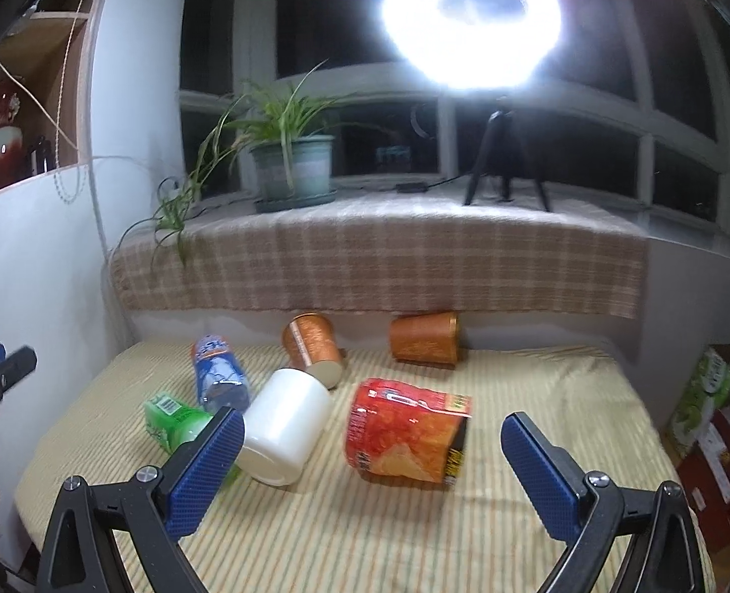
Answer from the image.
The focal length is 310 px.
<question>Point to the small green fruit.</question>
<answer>This photo doesn't show any small green fruit.</answer>
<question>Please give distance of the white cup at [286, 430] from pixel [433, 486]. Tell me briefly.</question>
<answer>Measured point to point, the white cup at [286, 430] and pixel [433, 486] are 0.14 m apart.</answer>
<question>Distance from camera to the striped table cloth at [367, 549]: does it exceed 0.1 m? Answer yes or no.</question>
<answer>Yes</answer>
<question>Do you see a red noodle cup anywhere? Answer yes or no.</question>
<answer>Yes</answer>
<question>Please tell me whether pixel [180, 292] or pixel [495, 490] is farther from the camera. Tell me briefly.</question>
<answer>Depth comparison of pixel [180, 292] and pixel [495, 490]: the farther is pixel [180, 292].</answer>
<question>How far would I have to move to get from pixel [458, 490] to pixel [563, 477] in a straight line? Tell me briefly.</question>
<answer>The distance from pixel [458, 490] to pixel [563, 477] is 0.21 m.</answer>
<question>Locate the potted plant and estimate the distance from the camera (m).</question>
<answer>[293, 167], 0.45 m</answer>
